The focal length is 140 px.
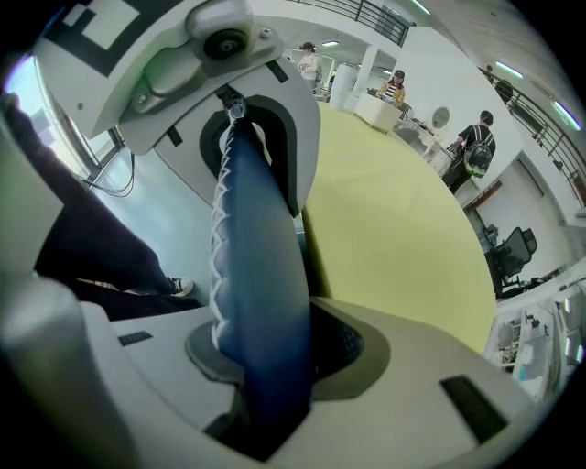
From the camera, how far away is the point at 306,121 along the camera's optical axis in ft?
0.277

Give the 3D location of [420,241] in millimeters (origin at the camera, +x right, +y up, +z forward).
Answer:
(236, -23, 199)

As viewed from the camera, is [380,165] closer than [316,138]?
No

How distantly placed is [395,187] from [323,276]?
278 mm

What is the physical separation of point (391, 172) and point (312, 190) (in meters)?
0.263

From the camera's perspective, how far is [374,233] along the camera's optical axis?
0.187 m

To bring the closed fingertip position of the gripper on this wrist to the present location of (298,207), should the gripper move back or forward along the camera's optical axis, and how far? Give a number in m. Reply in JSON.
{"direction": "forward", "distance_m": 0.022}

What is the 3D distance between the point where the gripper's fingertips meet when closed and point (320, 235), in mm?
87

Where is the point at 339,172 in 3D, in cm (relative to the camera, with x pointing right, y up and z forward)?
(9.0, 10.8, 24.6)

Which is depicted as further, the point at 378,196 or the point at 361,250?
the point at 378,196

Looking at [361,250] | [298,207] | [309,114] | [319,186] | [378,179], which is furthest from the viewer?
[378,179]

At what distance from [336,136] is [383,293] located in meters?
0.406

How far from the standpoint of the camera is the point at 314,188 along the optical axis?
0.689ft

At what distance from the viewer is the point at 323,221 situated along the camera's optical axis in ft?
0.592

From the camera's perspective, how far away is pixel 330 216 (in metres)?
0.187

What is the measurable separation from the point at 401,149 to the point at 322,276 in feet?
2.130

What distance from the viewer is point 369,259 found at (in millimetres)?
163

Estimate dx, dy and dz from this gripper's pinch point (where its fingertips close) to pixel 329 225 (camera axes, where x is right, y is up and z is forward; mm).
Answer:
(56, 57, 72)

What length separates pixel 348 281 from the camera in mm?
145

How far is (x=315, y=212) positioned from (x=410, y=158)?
0.578m

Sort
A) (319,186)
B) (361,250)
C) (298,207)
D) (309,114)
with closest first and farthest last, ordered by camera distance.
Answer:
(309,114)
(298,207)
(361,250)
(319,186)

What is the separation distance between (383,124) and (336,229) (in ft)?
2.193

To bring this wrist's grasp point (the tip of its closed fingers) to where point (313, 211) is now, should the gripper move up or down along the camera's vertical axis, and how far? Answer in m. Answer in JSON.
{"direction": "up", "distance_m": 0.077}

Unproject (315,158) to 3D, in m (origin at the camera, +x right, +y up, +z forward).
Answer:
(0.019, 0.058, 0.106)

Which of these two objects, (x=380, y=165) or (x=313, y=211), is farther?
(x=380, y=165)

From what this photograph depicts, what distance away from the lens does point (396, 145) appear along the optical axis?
460 millimetres

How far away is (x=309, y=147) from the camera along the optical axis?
98mm
